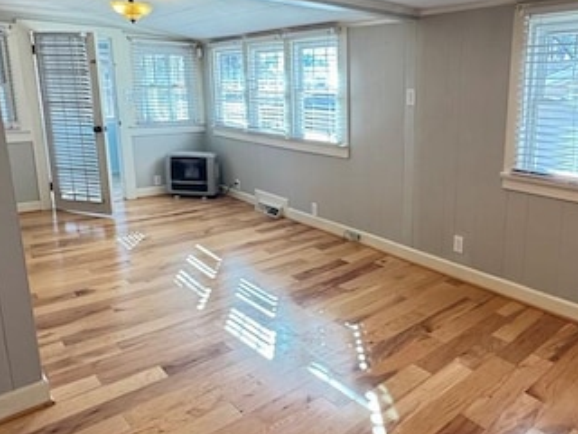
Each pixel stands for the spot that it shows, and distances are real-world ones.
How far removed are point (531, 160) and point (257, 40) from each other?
11.4 ft

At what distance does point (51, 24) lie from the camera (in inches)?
215

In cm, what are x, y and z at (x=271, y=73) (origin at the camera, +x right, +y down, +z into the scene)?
(-14, -161, 518)

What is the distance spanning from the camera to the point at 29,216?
219 inches

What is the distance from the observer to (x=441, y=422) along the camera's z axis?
2081 mm

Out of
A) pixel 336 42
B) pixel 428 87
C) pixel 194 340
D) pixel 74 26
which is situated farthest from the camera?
pixel 74 26

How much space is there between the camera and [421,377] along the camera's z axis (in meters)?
2.39

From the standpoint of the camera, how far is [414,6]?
3.22 meters

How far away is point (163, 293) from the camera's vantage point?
141 inches

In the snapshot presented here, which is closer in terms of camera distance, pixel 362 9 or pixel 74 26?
pixel 362 9

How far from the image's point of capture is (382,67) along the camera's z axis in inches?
150

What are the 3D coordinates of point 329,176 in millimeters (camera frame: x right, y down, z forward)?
(450, -422, 4646)

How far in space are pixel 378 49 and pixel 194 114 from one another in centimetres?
348

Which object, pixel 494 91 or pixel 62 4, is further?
pixel 62 4

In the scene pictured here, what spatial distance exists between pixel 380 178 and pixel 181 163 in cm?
318

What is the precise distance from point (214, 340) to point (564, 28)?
2.81m

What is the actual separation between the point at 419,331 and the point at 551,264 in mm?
1011

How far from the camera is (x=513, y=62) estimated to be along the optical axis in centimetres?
280

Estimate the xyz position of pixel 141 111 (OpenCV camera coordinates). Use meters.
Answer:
(-1.78, -1.38, 6.29)

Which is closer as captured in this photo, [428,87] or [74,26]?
[428,87]

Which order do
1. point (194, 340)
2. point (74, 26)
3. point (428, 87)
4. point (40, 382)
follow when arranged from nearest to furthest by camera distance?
point (40, 382)
point (194, 340)
point (428, 87)
point (74, 26)

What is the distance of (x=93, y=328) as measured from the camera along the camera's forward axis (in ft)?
10.2

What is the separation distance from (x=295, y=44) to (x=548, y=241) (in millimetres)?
3137
